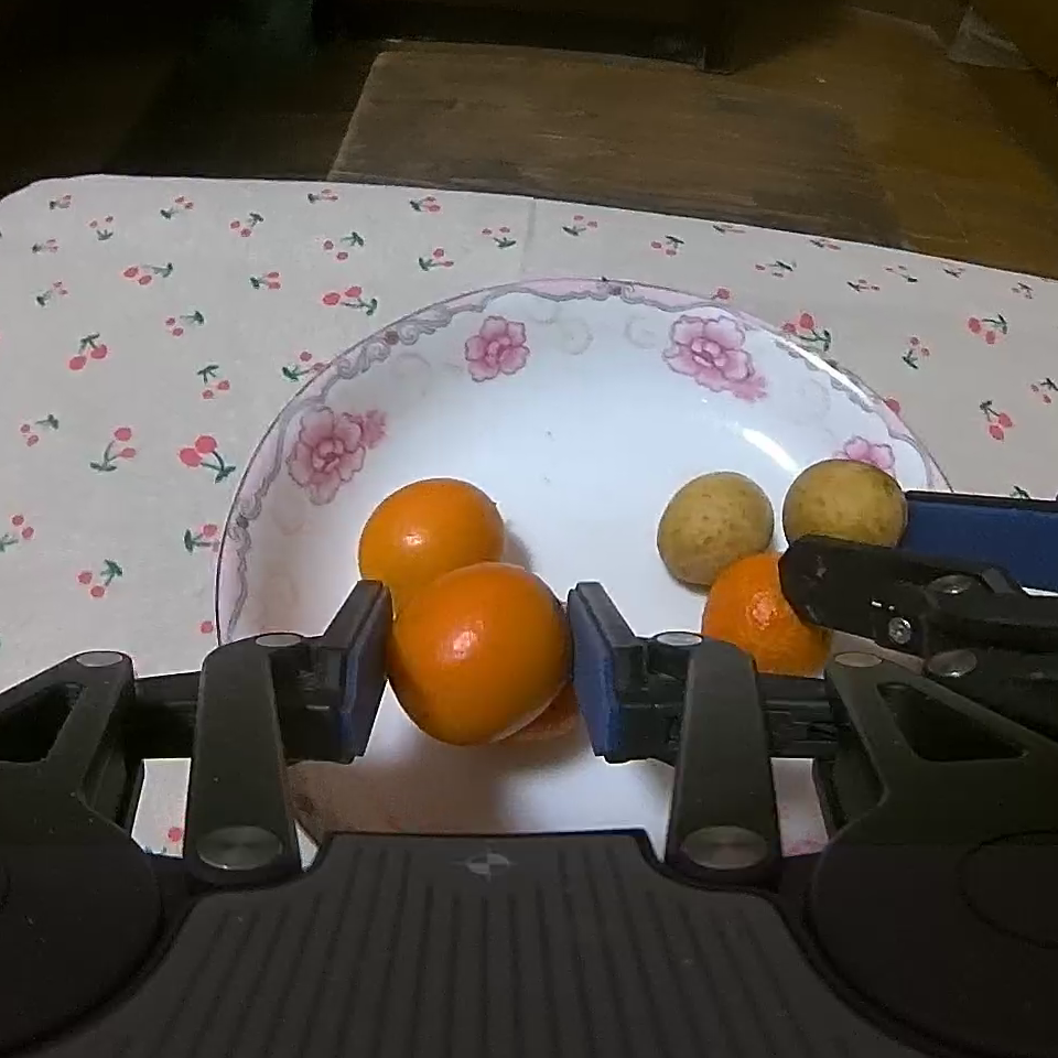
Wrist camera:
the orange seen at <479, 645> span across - 32 mm.
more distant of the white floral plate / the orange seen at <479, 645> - The white floral plate.
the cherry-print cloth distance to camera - 222 mm.
